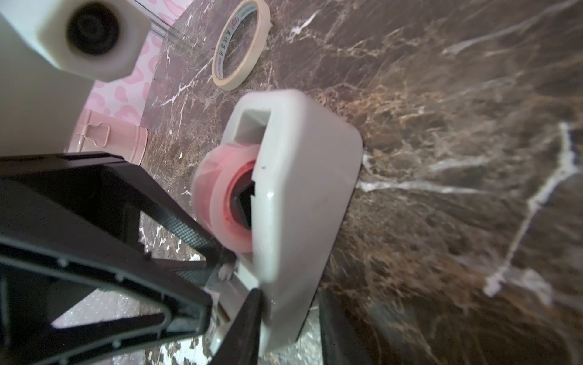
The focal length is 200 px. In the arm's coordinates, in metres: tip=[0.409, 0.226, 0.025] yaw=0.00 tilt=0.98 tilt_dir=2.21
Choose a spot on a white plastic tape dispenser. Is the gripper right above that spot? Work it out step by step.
White plastic tape dispenser: pixel (303, 177)
Where the gripper would land: (290, 299)
Offset right in the image ≈ 0.022 m
Offset up in the image ≈ 0.047 m
Image right, in the arm's axes = (cos(yaw), sin(yaw)) = (cos(0.00), sin(0.00)) = (1.000, 0.000)
Image up, in the arm's axes = (-sin(yaw), cos(yaw)) = (0.000, 1.000)
Move = offset right × image right + offset up × image up = 0.022 × (1.000, 0.000) + 0.047 × (0.000, 1.000) = (0.022, 0.047) m
Target = tip + move = (0.409, 0.226) + (0.022, 0.047) = (0.431, 0.273) m
Distance to move = √(0.022² + 0.047²) = 0.052 m
Lined up (within 0.02 m)? 0.052 ≥ 0.02, so no
